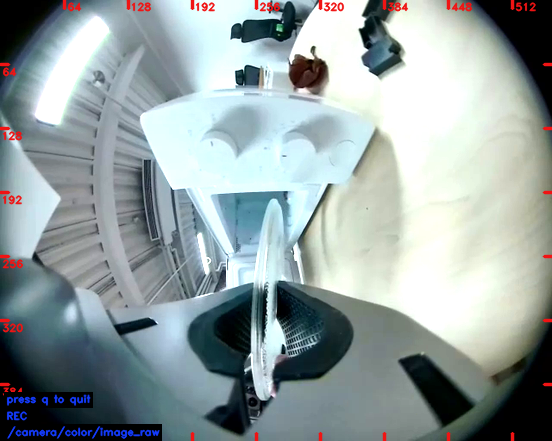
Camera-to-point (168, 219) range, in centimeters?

225.0 cm.

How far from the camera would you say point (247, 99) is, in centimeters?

8.1 cm.

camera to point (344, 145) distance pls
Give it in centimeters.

12.6 cm.

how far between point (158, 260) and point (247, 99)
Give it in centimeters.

332.5 cm.

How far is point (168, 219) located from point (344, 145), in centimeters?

309.3 cm.

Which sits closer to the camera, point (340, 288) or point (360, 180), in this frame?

Point (360, 180).

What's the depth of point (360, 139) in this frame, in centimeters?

12.0 cm.

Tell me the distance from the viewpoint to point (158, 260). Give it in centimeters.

213.9 cm.

